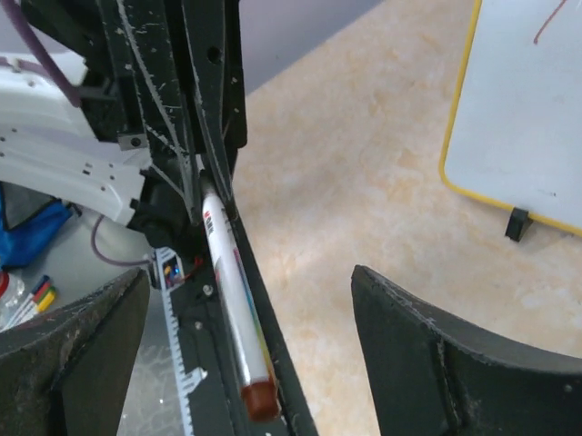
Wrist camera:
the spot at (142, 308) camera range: 0.129 metres
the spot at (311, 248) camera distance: 0.519 metres
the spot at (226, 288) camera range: 0.130 metres
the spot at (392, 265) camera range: 0.461 metres
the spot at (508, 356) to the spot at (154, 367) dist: 0.537 metres
